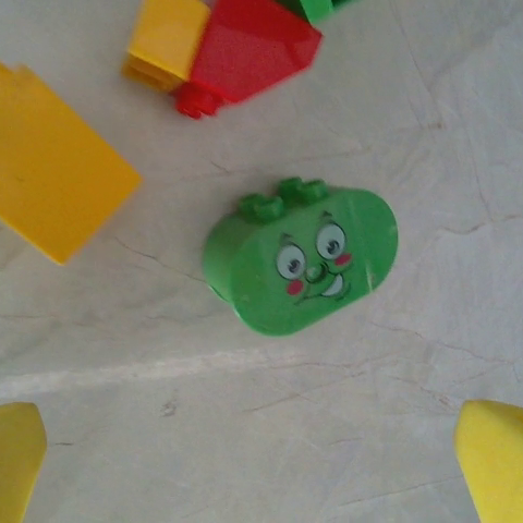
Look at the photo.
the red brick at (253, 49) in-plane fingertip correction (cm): right: 0.1, up: 7.4
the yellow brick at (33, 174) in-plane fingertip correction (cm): left: 5.2, up: 4.6
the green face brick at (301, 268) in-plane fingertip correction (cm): right: 1.7, up: 1.1
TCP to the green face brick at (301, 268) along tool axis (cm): 5.3
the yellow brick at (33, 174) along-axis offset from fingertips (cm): 3.4
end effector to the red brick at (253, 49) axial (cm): 6.0
